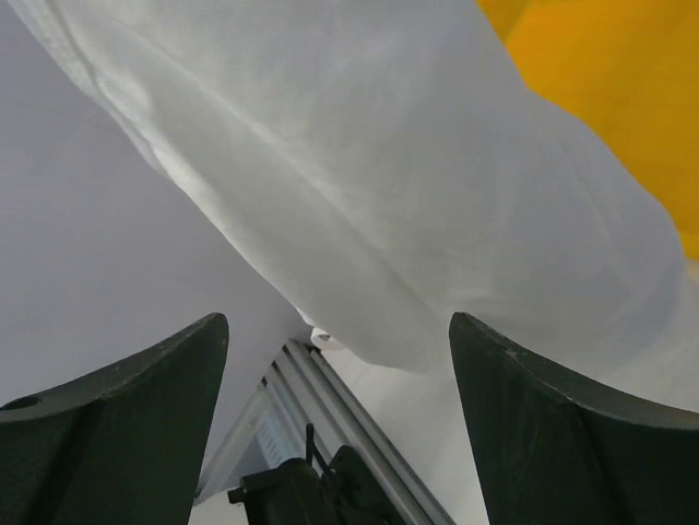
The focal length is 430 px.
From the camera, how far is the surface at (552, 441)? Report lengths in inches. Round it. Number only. 3
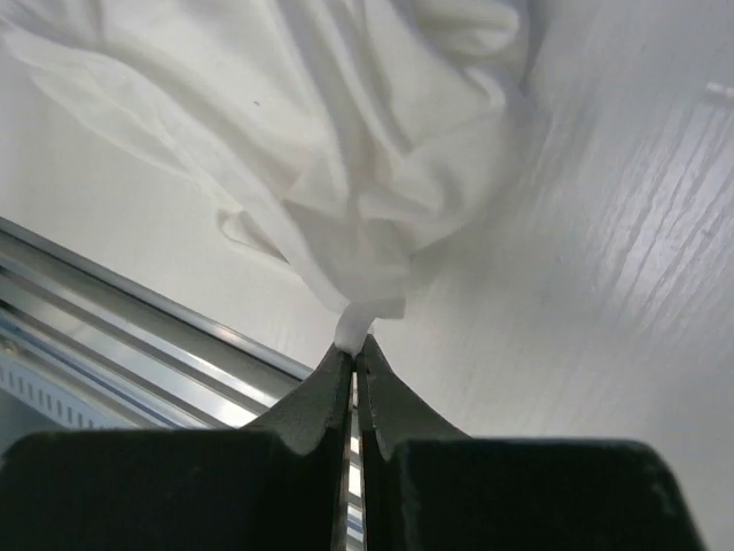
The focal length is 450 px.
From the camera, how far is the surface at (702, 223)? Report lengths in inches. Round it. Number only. 6
